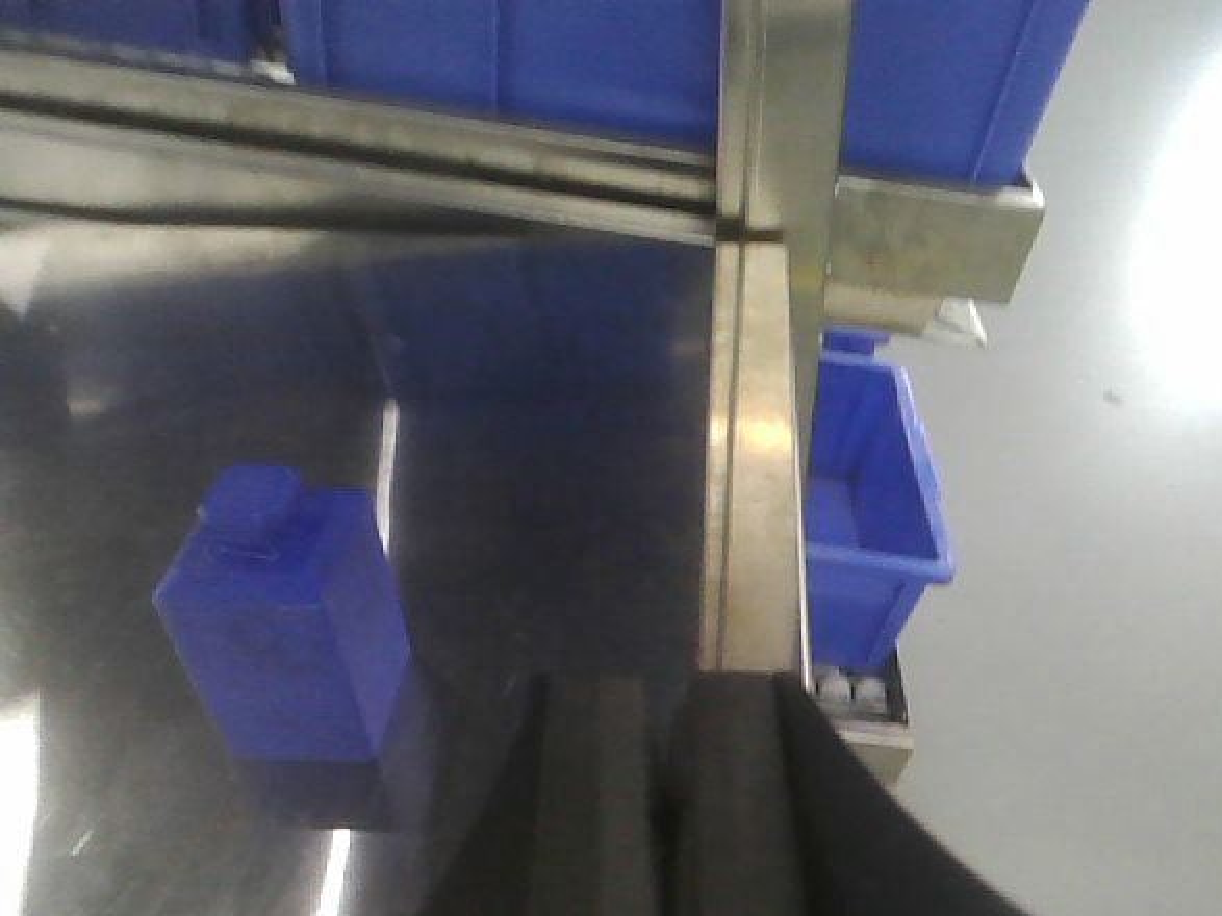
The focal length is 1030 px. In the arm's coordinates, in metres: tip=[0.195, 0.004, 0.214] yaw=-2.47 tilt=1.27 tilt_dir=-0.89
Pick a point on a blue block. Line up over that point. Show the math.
Blue block: at (275, 602)
Where the gripper would land: (667, 721)
Error right in the image ≈ -0.100 m
Error up in the image ≈ 0.109 m
Image right, in the arm's axes = (cos(yaw), sin(yaw)) = (cos(-2.47), sin(-2.47)) = (-0.783, -0.622)
Image up, in the arm's axes = (-sin(yaw), cos(yaw)) = (0.622, -0.783)
Move = error right * image right + error up * image up = -0.100 * (-0.783, -0.622) + 0.109 * (0.622, -0.783) = (0.146, -0.023) m
New position = tip + move = (0.195, 0.004) + (0.146, -0.023) = (0.341, -0.019) m
Distance to move = sqrt(0.146^2 + (-0.023)^2) = 0.148 m
Lined up before moving (within 0.02 m)? 0.148 >= 0.02, so no
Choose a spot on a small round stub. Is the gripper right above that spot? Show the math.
Small round stub: at (246, 509)
Where the gripper would land: (667, 721)
Error right in the image ≈ -0.109 m
Error up in the image ≈ 0.126 m
Image right, in the arm's axes = (cos(yaw), sin(yaw)) = (cos(-2.47), sin(-2.47)) = (-0.783, -0.622)
Image up, in the arm's axes = (-sin(yaw), cos(yaw)) = (0.622, -0.783)
Move = error right * image right + error up * image up = -0.109 * (-0.783, -0.622) + 0.126 * (0.622, -0.783) = (0.164, -0.031) m
New position = tip + move = (0.195, 0.004) + (0.164, -0.031) = (0.359, -0.027) m
Distance to move = sqrt(0.164^2 + (-0.031)^2) = 0.167 m
Lined up (within 0.02 m)? 0.167 >= 0.02, so no
